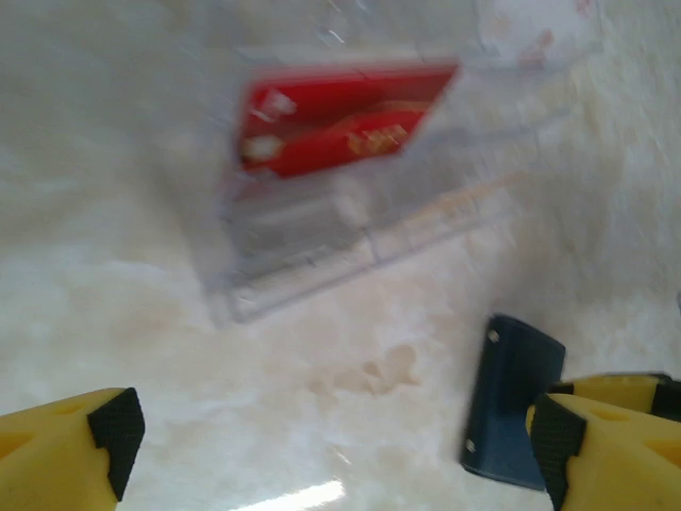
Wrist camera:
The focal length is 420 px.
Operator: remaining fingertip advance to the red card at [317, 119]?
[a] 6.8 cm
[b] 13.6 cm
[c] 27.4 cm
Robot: [a] 6.8 cm
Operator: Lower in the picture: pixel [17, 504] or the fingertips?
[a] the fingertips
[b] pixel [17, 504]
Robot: [b] pixel [17, 504]
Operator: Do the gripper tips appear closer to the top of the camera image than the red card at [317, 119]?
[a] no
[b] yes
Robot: [a] no
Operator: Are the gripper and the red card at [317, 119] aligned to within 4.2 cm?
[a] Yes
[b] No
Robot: [b] No
